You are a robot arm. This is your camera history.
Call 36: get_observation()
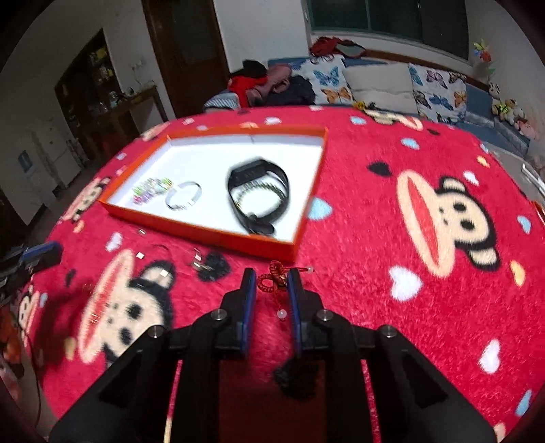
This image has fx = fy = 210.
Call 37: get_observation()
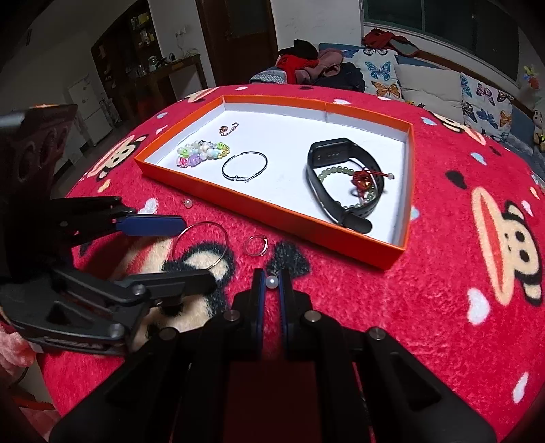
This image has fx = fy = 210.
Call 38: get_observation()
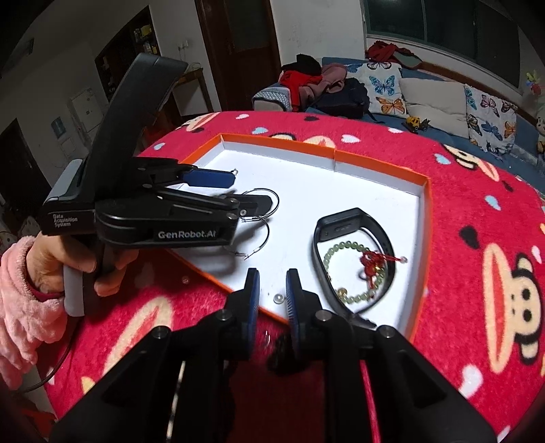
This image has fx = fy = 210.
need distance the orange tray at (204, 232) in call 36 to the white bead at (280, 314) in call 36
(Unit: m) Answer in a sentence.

The actual distance between the orange tray at (204, 232) in call 36 and the white bead at (280, 314) in call 36 is close to 0.091 meters.

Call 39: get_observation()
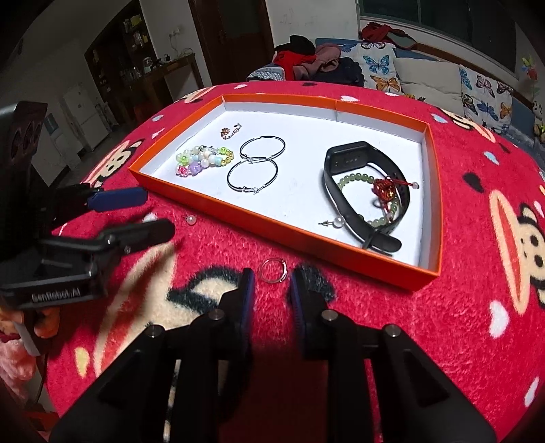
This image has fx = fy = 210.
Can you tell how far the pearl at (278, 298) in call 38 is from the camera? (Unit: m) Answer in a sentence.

The camera sees the pearl at (278, 298) in call 38 at a depth of 0.154 meters.

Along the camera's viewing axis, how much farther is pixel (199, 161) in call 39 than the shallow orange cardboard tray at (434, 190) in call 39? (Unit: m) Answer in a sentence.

Subtracting the depth of the shallow orange cardboard tray at (434, 190) in call 39 from that of pixel (199, 161) in call 39 gives 0.087 meters.

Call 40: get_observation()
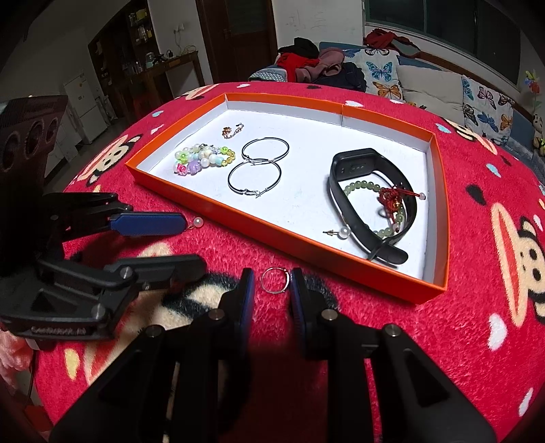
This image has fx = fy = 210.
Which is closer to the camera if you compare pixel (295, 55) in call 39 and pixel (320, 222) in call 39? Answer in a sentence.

Checking pixel (295, 55) in call 39 against pixel (320, 222) in call 39, the one with less depth is pixel (320, 222) in call 39.

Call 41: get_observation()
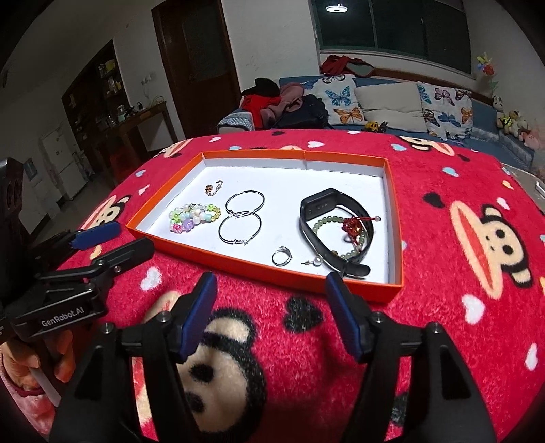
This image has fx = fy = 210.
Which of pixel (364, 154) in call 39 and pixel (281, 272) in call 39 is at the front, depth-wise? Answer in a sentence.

Measured from the camera, the closer of pixel (364, 154) in call 39 and pixel (281, 272) in call 39 is pixel (281, 272) in call 39.

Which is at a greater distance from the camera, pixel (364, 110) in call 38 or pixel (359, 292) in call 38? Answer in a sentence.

Of pixel (364, 110) in call 38 and pixel (359, 292) in call 38, the more distant from the viewpoint is pixel (364, 110) in call 38.

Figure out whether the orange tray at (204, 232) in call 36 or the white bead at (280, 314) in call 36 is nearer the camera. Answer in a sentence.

For the white bead at (280, 314) in call 36 versus the orange tray at (204, 232) in call 36, closer to the camera is the white bead.

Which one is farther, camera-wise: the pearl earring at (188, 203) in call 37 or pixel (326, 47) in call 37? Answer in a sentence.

Ranking the pearl earring at (188, 203) in call 37 and pixel (326, 47) in call 37 by depth, the farther comes out as pixel (326, 47) in call 37.

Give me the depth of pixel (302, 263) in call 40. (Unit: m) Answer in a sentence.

Measured from the camera, pixel (302, 263) in call 40 is 0.131 meters away.

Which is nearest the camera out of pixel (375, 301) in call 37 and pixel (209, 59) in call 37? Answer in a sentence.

Between pixel (375, 301) in call 37 and pixel (209, 59) in call 37, the one more in the foreground is pixel (375, 301) in call 37.

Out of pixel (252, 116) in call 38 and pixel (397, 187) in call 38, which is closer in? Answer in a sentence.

Of pixel (397, 187) in call 38 and pixel (252, 116) in call 38, the one nearer the lens is pixel (397, 187) in call 38.

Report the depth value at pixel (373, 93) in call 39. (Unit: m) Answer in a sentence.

Looking through the camera, pixel (373, 93) in call 39 is about 0.302 meters away.

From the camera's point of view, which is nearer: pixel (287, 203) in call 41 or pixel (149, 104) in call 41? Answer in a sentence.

Pixel (287, 203) in call 41 and pixel (149, 104) in call 41 differ in depth, and the closer of them is pixel (287, 203) in call 41.

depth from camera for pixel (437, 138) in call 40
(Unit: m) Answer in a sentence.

Relative to the camera, pixel (437, 138) in call 40 sits at a depth of 0.215 meters.

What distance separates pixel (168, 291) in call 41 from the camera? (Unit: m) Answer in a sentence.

From where the picture was taken, pixel (168, 291) in call 41 is about 0.178 meters away.

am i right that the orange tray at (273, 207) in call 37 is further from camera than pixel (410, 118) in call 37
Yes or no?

no

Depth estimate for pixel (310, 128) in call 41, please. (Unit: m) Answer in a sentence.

From where the picture was taken, pixel (310, 128) in call 41 is about 1.280 meters away.

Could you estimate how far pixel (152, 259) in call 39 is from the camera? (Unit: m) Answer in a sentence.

The camera is separated from pixel (152, 259) in call 39 by 0.152 meters.

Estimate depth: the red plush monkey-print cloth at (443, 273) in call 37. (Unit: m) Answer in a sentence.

From where the picture was taken, the red plush monkey-print cloth at (443, 273) in call 37 is about 0.117 meters away.

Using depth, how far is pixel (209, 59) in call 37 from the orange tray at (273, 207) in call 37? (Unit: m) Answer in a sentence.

The direct distance between pixel (209, 59) in call 37 and the orange tray at (273, 207) in call 37 works out to 2.605 meters.

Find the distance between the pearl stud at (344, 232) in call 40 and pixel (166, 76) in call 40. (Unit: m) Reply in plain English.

Straight-line distance, the pearl stud at (344, 232) in call 40 to pixel (166, 76) in call 40: 3.191 meters.

